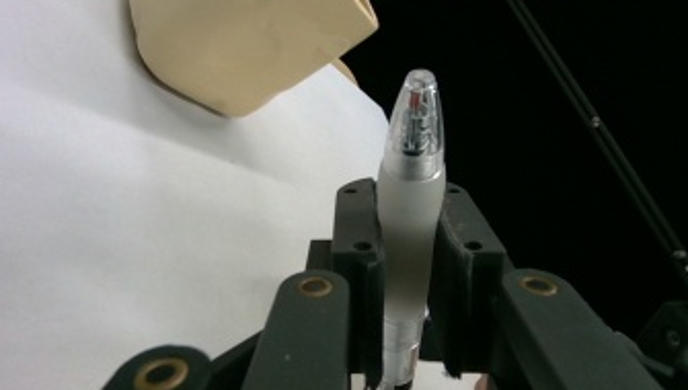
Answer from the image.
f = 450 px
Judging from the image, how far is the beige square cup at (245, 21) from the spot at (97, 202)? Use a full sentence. Taking depth into account, the beige square cup at (245, 21) and the spot at (97, 202) are 10.5 centimetres apart.
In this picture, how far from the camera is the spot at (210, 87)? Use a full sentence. The distance between the lens and the spot at (210, 87) is 24.7 centimetres.
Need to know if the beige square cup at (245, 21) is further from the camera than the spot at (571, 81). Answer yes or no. No.
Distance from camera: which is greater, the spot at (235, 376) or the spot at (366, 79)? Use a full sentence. Of the two, the spot at (235, 376) and the spot at (366, 79), the farther is the spot at (366, 79).
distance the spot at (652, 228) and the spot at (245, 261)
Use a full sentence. As the crow flies, the spot at (652, 228) to the spot at (245, 261) is 116.8 centimetres.
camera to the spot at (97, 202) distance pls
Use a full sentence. The estimated depth of the spot at (97, 202) from the camera is 17.7 centimetres.
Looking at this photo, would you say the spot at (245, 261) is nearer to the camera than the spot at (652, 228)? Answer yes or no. Yes.
